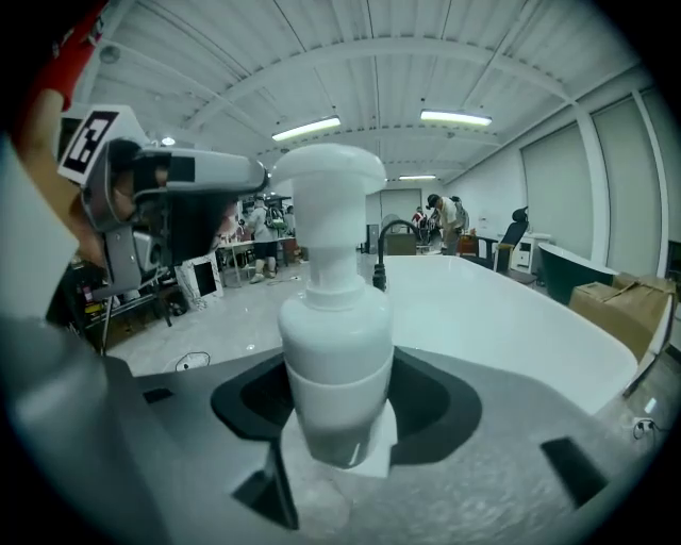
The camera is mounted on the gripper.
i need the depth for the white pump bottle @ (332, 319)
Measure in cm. Roughly 5.9 cm from the viewpoint.
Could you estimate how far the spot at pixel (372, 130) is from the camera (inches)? 105.4 in, roughly.
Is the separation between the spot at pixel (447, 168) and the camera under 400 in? yes
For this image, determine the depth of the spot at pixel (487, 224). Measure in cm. Close to 316.5 cm.
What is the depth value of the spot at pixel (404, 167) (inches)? Its depth is about 174.3 in.
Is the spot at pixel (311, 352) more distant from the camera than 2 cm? yes
